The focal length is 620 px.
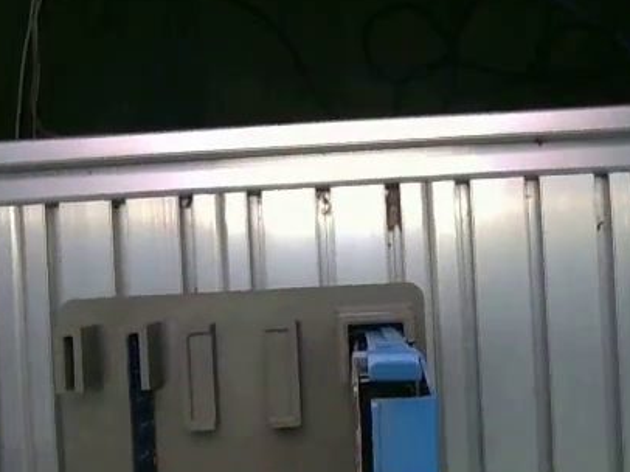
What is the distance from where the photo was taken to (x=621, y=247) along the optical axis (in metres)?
0.342

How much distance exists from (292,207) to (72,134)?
1015 mm

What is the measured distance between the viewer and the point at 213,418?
0.337 meters

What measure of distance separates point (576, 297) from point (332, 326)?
0.141m

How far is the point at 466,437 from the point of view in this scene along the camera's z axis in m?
0.342

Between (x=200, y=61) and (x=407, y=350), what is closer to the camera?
(x=407, y=350)

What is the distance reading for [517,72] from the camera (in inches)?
46.32

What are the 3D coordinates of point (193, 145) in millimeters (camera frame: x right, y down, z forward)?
(-70, -52, 364)

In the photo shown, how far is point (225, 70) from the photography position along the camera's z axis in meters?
1.224

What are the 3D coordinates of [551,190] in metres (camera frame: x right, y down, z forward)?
(0.136, -0.026, 0.348)

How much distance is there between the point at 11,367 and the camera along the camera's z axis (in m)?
0.364

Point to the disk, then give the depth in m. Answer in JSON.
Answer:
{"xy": [394, 419], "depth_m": 0.190}

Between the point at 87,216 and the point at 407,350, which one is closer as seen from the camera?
the point at 407,350

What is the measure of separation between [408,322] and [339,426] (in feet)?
0.255

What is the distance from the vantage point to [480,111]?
3.866ft

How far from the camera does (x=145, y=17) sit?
1.249 metres

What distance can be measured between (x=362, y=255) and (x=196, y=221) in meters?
0.099
